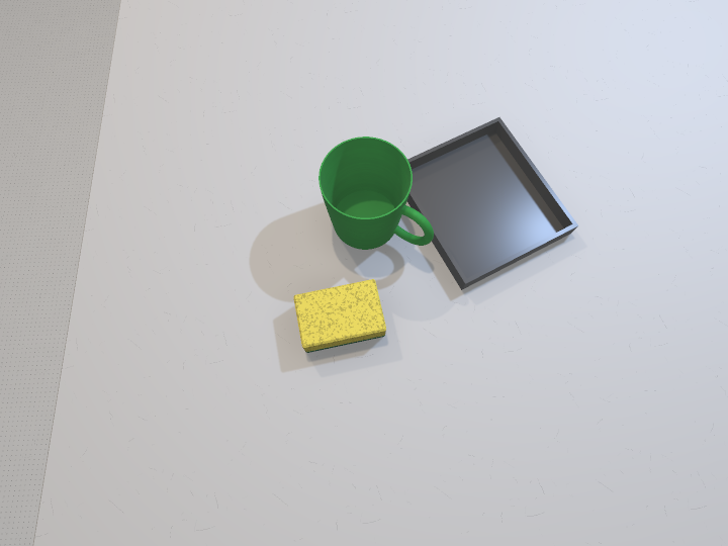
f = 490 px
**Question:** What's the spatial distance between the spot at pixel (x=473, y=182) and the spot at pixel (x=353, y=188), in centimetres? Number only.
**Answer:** 14.5

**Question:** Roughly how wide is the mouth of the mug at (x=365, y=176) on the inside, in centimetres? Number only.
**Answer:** 9.0

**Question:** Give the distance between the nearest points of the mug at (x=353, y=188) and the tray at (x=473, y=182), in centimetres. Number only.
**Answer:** 1.4

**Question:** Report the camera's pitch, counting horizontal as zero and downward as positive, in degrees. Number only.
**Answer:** 71

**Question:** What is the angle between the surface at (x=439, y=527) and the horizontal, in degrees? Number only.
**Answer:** 0

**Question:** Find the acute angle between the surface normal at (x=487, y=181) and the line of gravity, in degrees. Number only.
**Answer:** 0

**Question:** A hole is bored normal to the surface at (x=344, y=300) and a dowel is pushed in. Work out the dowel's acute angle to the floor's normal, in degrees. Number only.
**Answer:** 0

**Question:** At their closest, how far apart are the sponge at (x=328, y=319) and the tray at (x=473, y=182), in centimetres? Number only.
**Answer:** 8.6

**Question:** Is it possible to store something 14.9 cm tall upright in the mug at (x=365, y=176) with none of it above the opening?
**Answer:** no

